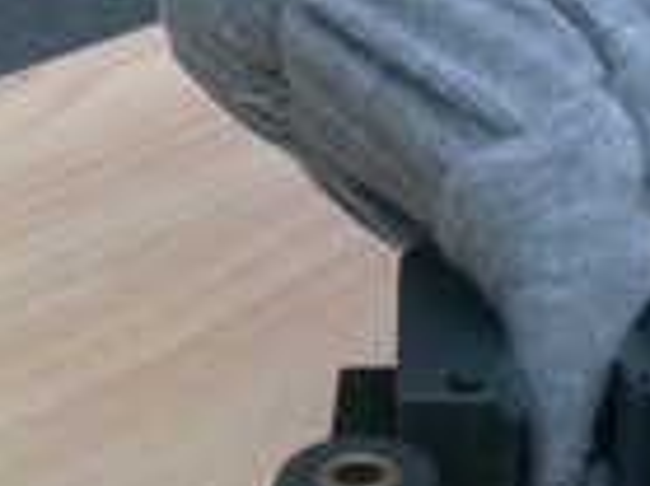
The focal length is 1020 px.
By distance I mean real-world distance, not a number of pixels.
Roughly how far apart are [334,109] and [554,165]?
0.021 metres

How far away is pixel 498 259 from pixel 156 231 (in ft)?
0.741

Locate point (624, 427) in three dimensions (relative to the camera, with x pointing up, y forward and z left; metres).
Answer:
(-0.015, 0.082, -0.025)

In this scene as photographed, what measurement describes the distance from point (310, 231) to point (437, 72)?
0.713 feet

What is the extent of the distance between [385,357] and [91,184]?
0.353ft

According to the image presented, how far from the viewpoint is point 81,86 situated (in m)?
0.343

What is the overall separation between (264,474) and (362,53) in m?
0.182

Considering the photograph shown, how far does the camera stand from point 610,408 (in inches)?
3.43

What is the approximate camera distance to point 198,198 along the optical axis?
1.022ft

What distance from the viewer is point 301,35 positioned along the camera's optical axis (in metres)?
0.091

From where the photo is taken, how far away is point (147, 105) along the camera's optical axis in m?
0.336

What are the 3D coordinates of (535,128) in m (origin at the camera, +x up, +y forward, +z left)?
(0.010, 0.086, -0.018)

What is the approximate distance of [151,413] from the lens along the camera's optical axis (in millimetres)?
266

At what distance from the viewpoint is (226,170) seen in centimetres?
31.8

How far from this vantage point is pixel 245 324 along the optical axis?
0.282 m

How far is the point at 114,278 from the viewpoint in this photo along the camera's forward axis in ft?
0.963

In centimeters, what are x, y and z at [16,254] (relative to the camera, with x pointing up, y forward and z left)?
(-0.3, 29.9, 8.7)

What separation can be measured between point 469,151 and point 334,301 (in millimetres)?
201
